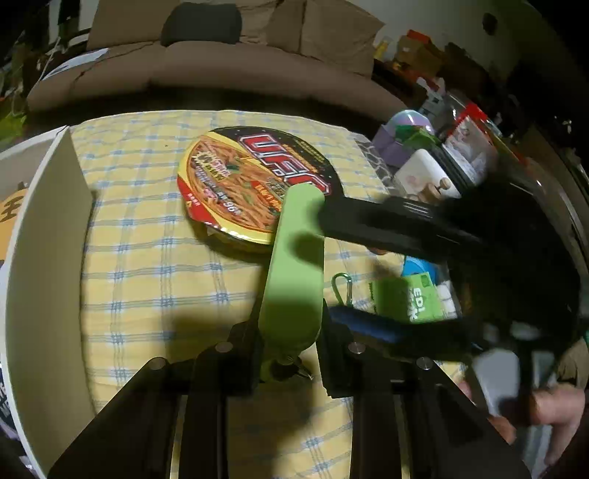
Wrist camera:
- Locate the UFO noodle bowl with one point.
- (254, 184)
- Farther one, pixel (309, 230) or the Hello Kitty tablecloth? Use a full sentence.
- The camera can't see the Hello Kitty tablecloth from here.
- The green carabiner nearer to the lens than pixel (259, 74)? Return a boolean.
- True
- depth from camera for the checked tablecloth at (147, 258)
Use centimeters. Tell me briefly.
- 16.1 centimeters, roughly.
